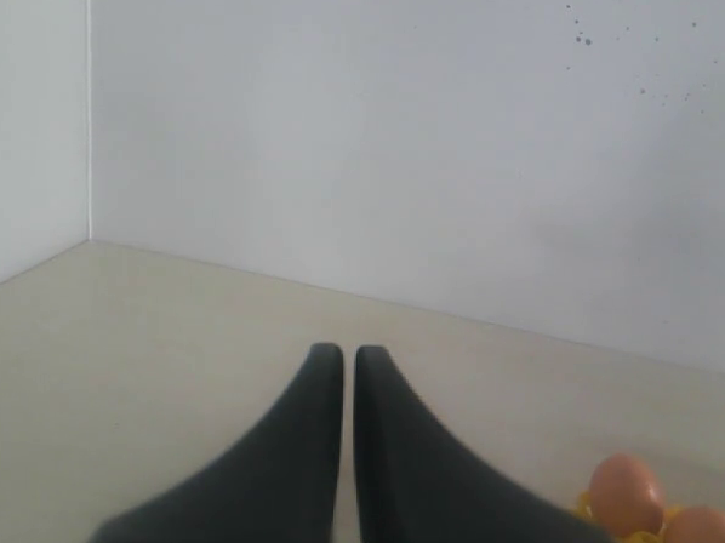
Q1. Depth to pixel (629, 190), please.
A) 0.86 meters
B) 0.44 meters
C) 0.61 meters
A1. C

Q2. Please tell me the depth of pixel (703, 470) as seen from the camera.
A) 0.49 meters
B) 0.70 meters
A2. A

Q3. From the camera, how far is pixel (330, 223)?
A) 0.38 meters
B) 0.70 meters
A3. B

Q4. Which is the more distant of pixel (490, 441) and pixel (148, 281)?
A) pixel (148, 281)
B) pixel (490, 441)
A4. A

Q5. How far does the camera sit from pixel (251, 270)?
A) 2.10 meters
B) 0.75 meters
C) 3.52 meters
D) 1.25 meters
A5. B

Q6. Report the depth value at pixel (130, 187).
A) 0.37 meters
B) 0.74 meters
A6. B

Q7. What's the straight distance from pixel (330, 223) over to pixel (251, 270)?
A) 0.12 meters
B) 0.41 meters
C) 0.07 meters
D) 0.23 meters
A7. A

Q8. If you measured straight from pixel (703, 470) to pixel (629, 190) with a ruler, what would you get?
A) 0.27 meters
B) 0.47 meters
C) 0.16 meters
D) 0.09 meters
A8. A

